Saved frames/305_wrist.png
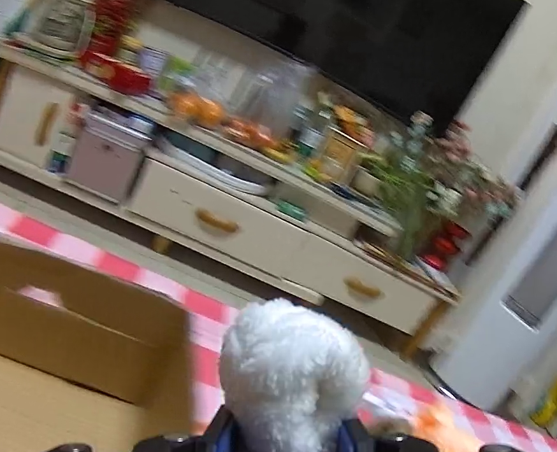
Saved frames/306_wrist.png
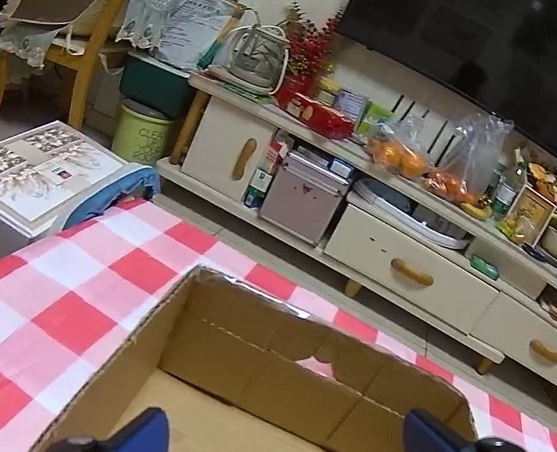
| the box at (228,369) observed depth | 0.31 meters |
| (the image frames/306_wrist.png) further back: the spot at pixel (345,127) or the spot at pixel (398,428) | The spot at pixel (345,127) |
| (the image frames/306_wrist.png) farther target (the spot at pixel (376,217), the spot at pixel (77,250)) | The spot at pixel (376,217) |
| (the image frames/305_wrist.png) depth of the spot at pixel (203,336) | 0.45 meters |
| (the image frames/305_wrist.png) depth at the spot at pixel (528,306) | 1.42 meters |
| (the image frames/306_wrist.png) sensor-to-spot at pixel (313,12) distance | 1.48 meters |
